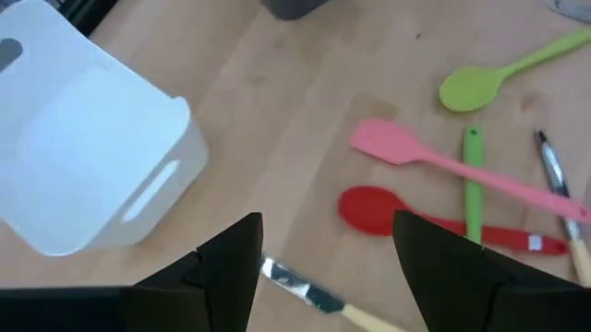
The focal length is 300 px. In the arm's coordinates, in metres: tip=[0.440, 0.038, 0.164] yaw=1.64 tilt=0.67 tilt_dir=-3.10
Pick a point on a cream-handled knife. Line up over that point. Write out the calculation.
Cream-handled knife: pixel (305, 290)
Going straight down, the gripper lands at: (306, 249)
Gap right in the image ≈ -0.001 m
Gap up in the image ≈ -0.034 m
Image right, in the arm's axes = (cos(yaw), sin(yaw)) = (cos(1.64), sin(1.64)) = (-0.069, 0.998)
Image up, in the arm's axes = (-sin(yaw), cos(yaw)) = (-0.998, -0.069)
Move = gap right · image right + gap up · image up = -0.001 · (-0.069, 0.998) + (-0.034) · (-0.998, -0.069) = (0.034, 0.001) m
Target = tip + move = (0.440, 0.038) + (0.034, 0.001) = (0.474, 0.039) m
Length of the move = √(0.034² + 0.001²) = 0.034 m
Lined up before moving (within 0.02 m)? 0.034 ≥ 0.02, so no
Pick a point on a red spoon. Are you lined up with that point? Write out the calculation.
Red spoon: pixel (371, 207)
Going straight down, the gripper lands at: (306, 249)
Gap right in the image ≈ 0.057 m
Gap up in the image ≈ 0.034 m
Image right, in the arm's axes = (cos(yaw), sin(yaw)) = (cos(1.64), sin(1.64)) = (-0.069, 0.998)
Image up, in the arm's axes = (-sin(yaw), cos(yaw)) = (-0.998, -0.069)
Move = gap right · image right + gap up · image up = 0.057 · (-0.069, 0.998) + 0.034 · (-0.998, -0.069) = (-0.038, 0.055) m
Target = tip + move = (0.440, 0.038) + (-0.038, 0.055) = (0.402, 0.093) m
Length of the move = √((-0.038)² + 0.055²) = 0.067 m
Lined up (within 0.02 m)? 0.067 ≥ 0.02, so no
